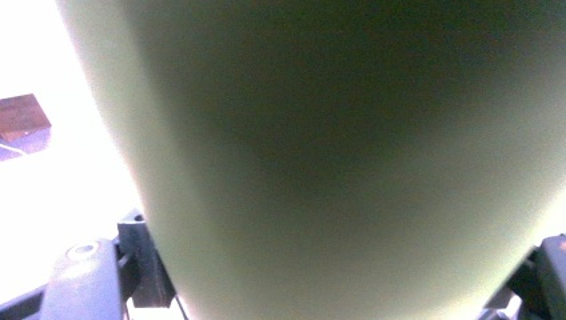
### Looking at this photo, would you say the surface at (x=54, y=148) is nearer to the camera than the surface at (x=10, y=191)? Write 1 for yes and 0 for no.
0

### How far is it from the surface at (x=47, y=56) over to the surface at (x=10, y=191), in meters? Digits only.
0.57

### Work out whether the surface at (x=14, y=140) or the surface at (x=47, y=56) is the more distant one.
surface at (x=14, y=140)

### What is the Euclidean distance between the surface at (x=14, y=140) and the surface at (x=24, y=55), in meters? Digits only.
0.51

### Estimate how far the surface at (x=54, y=148) lies from the surface at (x=38, y=42) in the physical scene. Give it in meters. Digits only.
0.49

### How far away from the viewer does the surface at (x=24, y=55) sit, in meters? Digits only.
1.15

### Please report the distance between the lens and the surface at (x=72, y=164). Give it in meters. Digits only.
1.28

